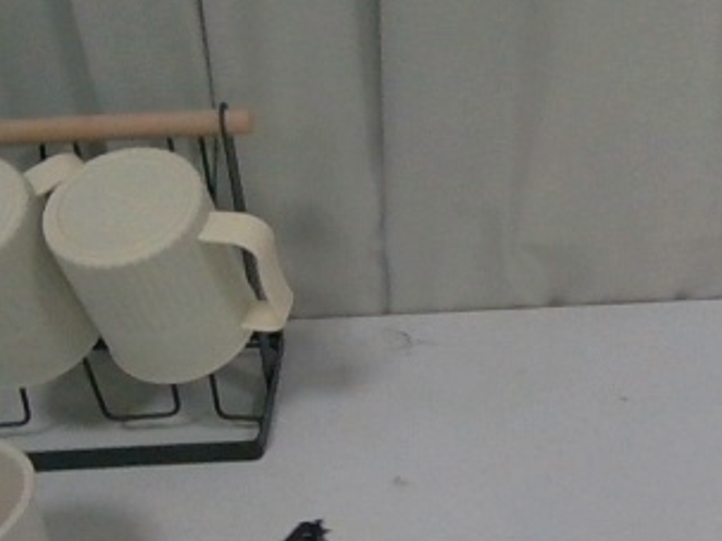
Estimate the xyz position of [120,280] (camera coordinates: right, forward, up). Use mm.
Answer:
(-106, 436, -5)

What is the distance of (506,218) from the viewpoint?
601 millimetres

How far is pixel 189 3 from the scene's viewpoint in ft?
1.694

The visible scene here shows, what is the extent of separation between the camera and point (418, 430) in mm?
540

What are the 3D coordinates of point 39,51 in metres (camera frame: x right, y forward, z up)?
(-0.175, 0.546, 0.120)

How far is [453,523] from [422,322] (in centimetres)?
19.9

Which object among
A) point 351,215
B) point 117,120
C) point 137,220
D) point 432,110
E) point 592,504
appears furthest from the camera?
point 351,215

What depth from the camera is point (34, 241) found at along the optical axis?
452mm

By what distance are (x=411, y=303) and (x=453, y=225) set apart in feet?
0.238

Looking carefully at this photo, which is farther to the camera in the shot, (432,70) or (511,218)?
(511,218)

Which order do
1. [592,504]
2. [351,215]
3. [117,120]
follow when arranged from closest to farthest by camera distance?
[592,504], [117,120], [351,215]

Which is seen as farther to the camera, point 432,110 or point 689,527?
point 432,110

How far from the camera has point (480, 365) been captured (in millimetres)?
596

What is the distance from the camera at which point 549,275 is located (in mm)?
633

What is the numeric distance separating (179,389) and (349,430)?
103mm

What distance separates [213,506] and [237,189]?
16.7 centimetres

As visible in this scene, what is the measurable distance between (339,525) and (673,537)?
0.544 ft

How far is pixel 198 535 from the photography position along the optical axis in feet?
1.571

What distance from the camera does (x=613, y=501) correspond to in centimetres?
47.4

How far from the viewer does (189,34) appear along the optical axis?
0.528 metres

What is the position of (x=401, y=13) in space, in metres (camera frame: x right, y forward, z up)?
(0.023, 0.517, 0.138)

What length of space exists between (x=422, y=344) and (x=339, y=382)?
0.217 feet

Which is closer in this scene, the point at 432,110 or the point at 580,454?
the point at 580,454
